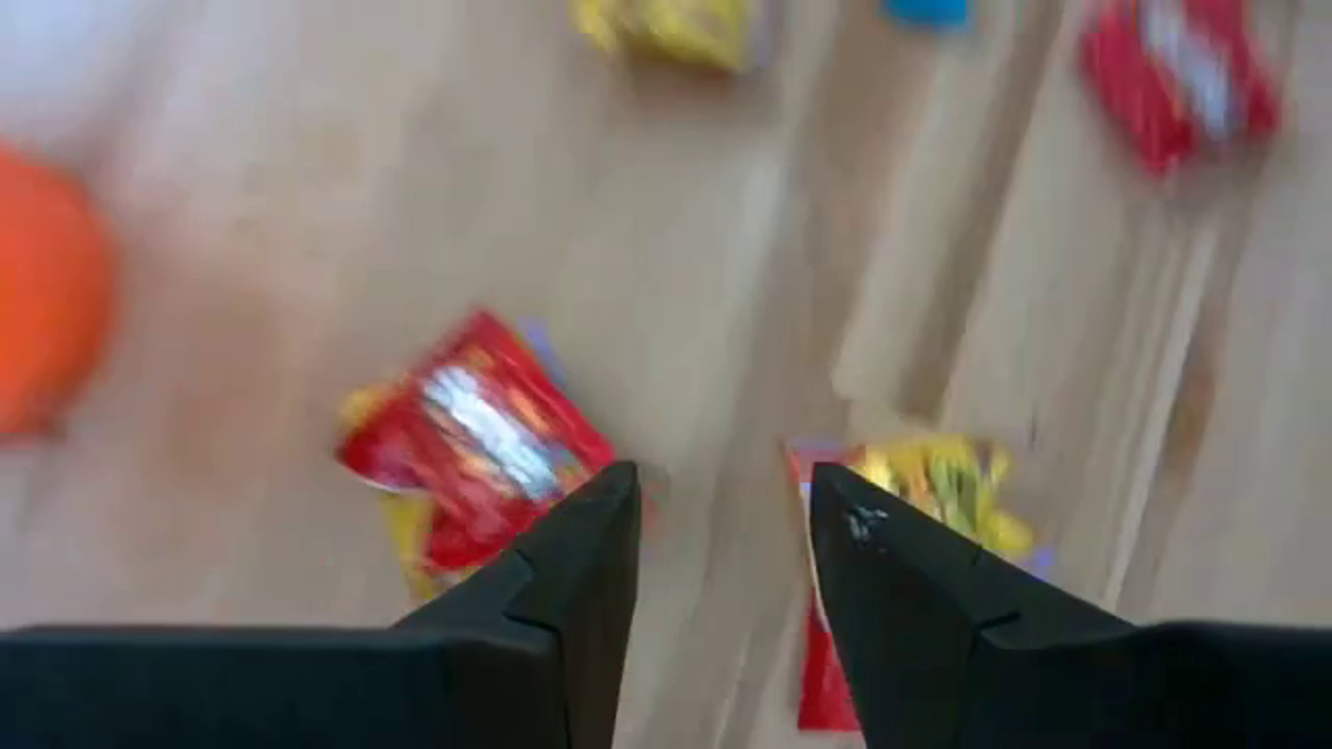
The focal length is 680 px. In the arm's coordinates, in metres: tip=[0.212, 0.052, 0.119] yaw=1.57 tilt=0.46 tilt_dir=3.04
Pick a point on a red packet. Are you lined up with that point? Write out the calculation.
Red packet: at (1181, 82)
Where the gripper would land: (681, 474)
Error right in the picture: about 0.193 m
Error up in the picture: about 0.149 m
Picture right, in the arm's axes = (cos(yaw), sin(yaw)) = (cos(1.57), sin(1.57)) = (0.001, 1.000)
Picture up, in the arm's axes = (-sin(yaw), cos(yaw)) = (-1.000, 0.001)
Move = error right * picture right + error up * picture up = 0.193 * (0.001, 1.000) + 0.149 * (-1.000, 0.001) = (-0.149, 0.193) m
New position = tip + move = (0.212, 0.052) + (-0.149, 0.193) = (0.063, 0.245) m
Distance to move = sqrt((-0.149)^2 + 0.193^2) = 0.244 m
Lined up (within 0.02 m)? 0.244 >= 0.02, so no
